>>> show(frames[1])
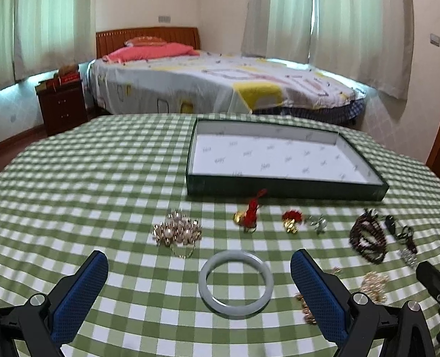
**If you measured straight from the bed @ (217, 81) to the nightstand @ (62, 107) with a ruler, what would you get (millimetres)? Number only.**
1776

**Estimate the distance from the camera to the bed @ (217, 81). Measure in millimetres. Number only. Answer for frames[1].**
665

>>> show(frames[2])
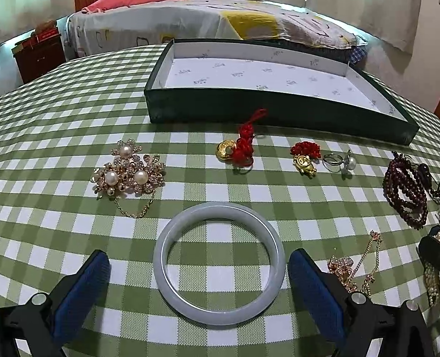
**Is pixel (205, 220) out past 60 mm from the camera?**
yep

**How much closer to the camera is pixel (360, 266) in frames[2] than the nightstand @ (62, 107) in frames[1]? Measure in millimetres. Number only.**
1493

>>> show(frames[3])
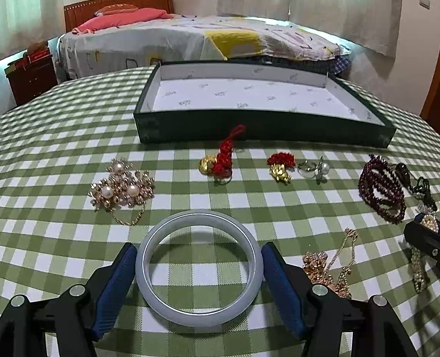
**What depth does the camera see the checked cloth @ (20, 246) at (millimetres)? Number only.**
115

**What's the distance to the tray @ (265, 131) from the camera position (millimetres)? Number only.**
222

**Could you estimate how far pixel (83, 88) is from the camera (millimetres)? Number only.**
354

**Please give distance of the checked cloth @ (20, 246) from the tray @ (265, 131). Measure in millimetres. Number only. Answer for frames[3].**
252

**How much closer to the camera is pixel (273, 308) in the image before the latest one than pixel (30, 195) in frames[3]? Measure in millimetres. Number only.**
55

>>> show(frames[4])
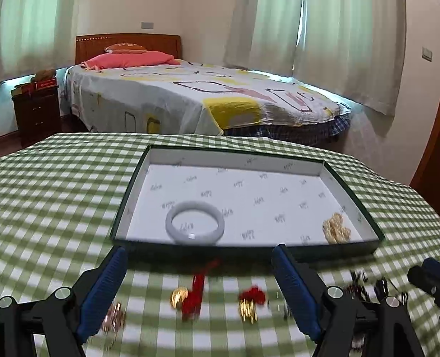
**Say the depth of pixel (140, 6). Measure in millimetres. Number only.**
1953

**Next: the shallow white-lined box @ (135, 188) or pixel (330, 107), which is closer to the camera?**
shallow white-lined box @ (135, 188)

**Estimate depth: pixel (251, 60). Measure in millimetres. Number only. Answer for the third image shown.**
637

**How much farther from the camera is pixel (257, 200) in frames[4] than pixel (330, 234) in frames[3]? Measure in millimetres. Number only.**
173

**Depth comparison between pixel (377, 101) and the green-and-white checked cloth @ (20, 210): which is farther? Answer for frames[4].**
pixel (377, 101)

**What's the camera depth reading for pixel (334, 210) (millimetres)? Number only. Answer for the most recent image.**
328

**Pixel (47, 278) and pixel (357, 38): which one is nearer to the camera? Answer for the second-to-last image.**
pixel (47, 278)

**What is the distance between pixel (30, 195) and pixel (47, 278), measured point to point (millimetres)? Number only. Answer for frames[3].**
98

